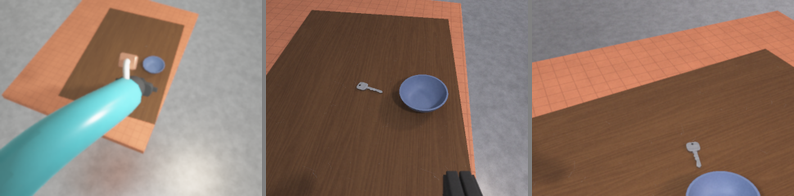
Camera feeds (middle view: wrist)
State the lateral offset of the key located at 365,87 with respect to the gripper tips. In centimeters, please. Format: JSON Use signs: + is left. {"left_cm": 13.0}
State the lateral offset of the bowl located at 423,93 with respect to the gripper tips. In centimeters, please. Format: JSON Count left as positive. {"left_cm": 1.8}
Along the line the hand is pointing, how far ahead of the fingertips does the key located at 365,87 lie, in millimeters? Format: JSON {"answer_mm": 319}
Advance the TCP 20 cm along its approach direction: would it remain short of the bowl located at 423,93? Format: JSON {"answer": true}
